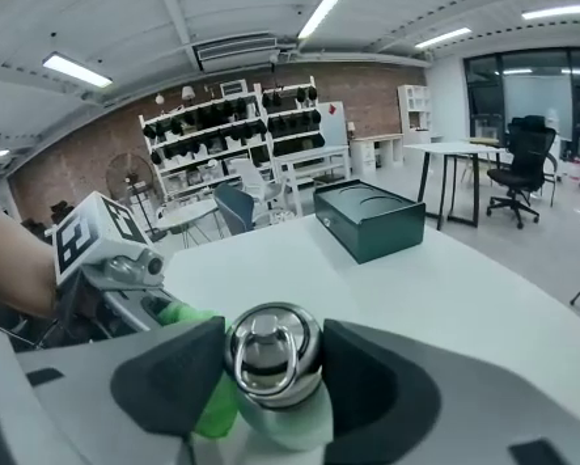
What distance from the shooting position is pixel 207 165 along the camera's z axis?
3.029m

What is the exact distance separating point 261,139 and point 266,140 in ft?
0.306

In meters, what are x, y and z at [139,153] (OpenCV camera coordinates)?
(-2.898, -1.517, 3.047)

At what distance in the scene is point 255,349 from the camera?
0.276 feet

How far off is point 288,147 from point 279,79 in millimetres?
1432

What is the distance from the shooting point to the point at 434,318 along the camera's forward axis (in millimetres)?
213

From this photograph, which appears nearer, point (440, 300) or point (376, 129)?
point (440, 300)

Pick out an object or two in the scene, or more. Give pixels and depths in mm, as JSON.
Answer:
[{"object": "drink container", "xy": [272, 393], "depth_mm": 73}]

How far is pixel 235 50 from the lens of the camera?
92.00 inches

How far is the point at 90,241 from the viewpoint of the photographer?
0.108 m

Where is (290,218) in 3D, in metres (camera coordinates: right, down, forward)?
(0.001, -0.075, 1.026)

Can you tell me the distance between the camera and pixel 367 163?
391.1 centimetres

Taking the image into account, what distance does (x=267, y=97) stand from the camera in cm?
285.0

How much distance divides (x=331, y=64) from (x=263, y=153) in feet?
8.076

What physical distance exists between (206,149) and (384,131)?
388.0 cm

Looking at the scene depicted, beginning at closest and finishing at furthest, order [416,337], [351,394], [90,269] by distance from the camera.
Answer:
1. [351,394]
2. [90,269]
3. [416,337]

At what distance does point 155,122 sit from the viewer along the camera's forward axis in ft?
8.191

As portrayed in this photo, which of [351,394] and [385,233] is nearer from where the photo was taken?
[351,394]
